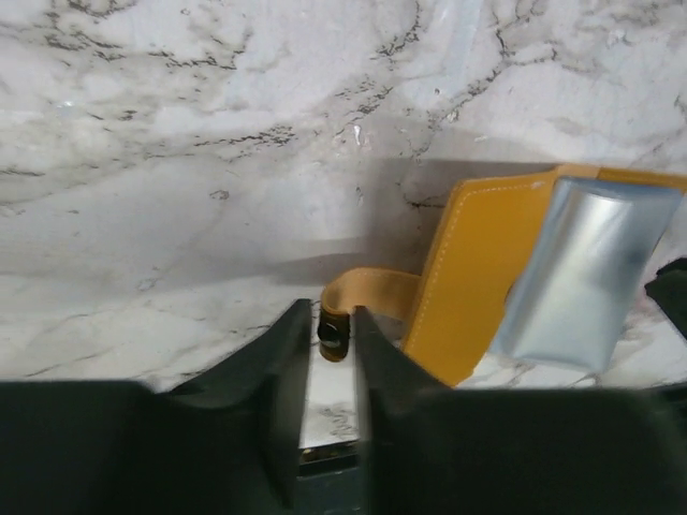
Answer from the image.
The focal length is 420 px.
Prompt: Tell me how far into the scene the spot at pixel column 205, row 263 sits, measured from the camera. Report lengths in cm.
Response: 15.4 cm

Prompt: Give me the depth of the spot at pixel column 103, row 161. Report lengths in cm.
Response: 12.6 cm

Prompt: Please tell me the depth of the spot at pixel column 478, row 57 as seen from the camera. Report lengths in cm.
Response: 14.2 cm

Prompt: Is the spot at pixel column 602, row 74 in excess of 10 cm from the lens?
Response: yes

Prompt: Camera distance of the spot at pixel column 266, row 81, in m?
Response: 0.127 m

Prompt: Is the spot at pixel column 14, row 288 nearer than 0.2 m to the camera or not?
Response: yes

